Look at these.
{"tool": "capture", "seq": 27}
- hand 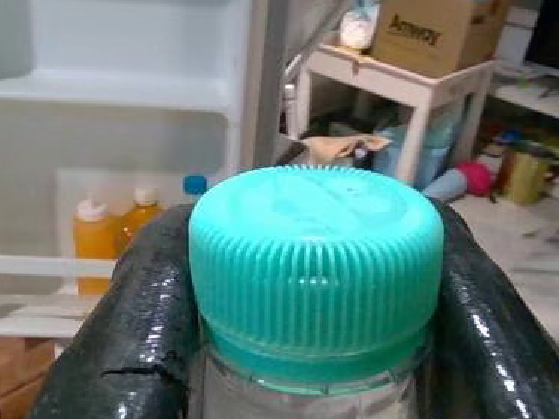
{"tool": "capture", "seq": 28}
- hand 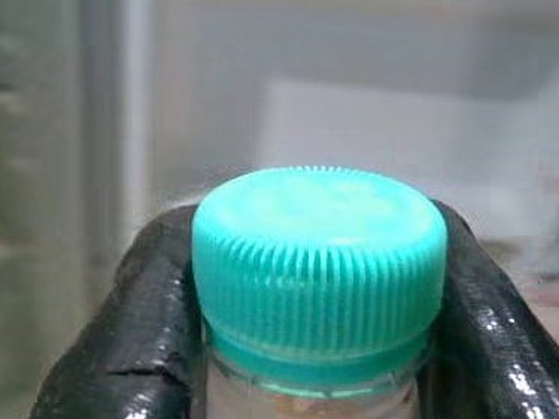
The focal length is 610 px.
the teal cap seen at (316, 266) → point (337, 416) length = 21 mm
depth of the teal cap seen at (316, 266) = 63 mm
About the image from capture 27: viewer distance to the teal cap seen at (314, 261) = 64 mm
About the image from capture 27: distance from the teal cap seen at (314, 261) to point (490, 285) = 23 mm
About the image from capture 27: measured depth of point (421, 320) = 70 mm
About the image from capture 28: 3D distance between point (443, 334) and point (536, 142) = 486 mm
